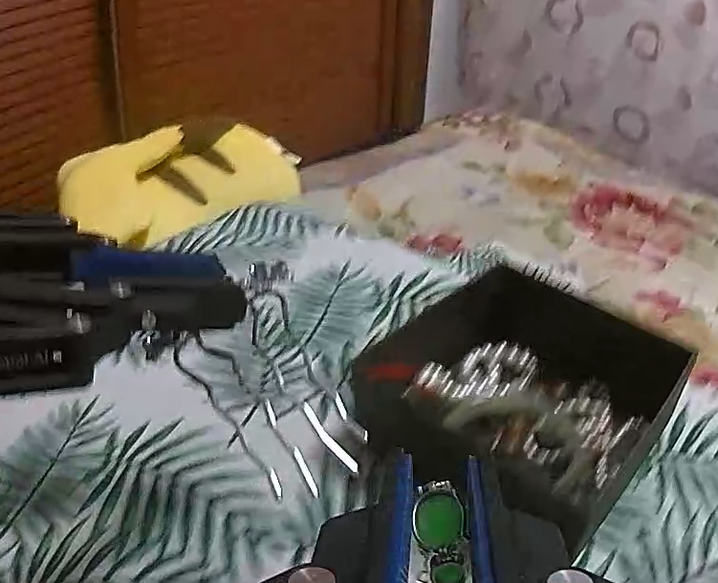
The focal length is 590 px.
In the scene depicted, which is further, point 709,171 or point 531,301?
point 709,171

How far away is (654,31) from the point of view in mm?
1729

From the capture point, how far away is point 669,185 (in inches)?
50.02

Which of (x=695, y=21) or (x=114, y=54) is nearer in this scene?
(x=114, y=54)

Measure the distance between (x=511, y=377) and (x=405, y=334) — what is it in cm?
7.1

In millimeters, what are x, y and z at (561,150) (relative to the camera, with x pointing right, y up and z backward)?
(498, 359, -1384)

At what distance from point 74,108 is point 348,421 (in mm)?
828

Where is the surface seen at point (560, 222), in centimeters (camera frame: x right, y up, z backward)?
(39.5, 14.0, -111.1)

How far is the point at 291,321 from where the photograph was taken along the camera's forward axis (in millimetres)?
390

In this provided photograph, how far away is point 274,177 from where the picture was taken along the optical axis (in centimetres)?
82.2

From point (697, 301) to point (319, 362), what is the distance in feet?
2.636

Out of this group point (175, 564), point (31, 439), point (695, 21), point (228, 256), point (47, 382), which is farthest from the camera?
point (695, 21)

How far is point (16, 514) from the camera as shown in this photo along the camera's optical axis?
0.256 meters

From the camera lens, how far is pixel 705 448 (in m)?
0.280

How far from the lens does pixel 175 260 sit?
21.5cm

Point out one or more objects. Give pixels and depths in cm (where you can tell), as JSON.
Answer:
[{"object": "black box", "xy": [614, 339], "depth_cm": 29.8}, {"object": "green-stone necklace", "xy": [439, 522]}]

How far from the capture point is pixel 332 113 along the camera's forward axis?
131.9cm

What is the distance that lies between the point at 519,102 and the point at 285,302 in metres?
2.073
